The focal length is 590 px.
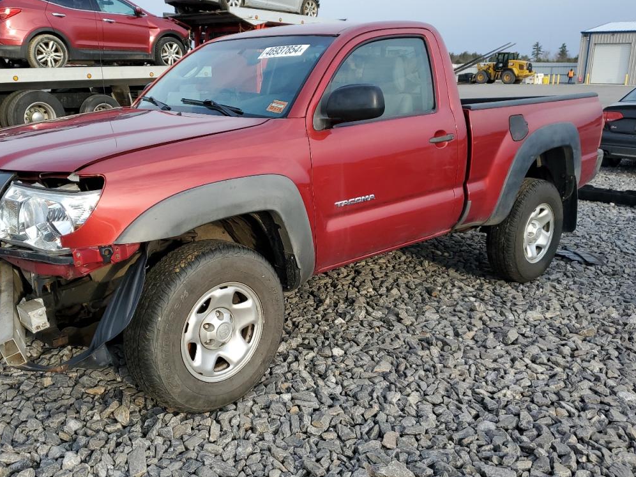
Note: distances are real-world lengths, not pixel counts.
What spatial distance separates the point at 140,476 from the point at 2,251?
45.3 inches

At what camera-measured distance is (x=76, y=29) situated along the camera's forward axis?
10355mm

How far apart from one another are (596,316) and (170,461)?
121 inches

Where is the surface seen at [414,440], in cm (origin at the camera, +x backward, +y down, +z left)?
(-283, 95, -45)

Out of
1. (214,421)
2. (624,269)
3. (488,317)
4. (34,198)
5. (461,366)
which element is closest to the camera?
(34,198)

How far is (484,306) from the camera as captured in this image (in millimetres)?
4342

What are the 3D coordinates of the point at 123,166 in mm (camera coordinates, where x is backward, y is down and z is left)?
(-2484, -310, 834)

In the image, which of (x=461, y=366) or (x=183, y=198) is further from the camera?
(x=461, y=366)

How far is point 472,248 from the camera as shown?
565cm

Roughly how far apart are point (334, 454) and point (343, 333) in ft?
3.96

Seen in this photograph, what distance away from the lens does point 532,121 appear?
440 centimetres

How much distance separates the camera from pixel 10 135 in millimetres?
3089

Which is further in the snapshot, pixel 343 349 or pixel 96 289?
pixel 343 349

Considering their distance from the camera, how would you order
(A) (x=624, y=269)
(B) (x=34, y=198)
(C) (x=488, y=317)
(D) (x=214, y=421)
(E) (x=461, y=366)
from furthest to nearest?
(A) (x=624, y=269)
(C) (x=488, y=317)
(E) (x=461, y=366)
(D) (x=214, y=421)
(B) (x=34, y=198)

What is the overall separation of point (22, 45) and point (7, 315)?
865 centimetres

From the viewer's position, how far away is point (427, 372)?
135 inches

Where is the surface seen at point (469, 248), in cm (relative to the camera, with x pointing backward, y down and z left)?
(-567, 9, -143)

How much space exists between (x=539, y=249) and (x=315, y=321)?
2040mm

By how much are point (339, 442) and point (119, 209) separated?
1478 mm

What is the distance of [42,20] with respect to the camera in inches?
385

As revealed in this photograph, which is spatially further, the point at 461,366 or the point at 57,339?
the point at 461,366

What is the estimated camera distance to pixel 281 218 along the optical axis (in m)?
2.98

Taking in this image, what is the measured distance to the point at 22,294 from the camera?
2.78 meters
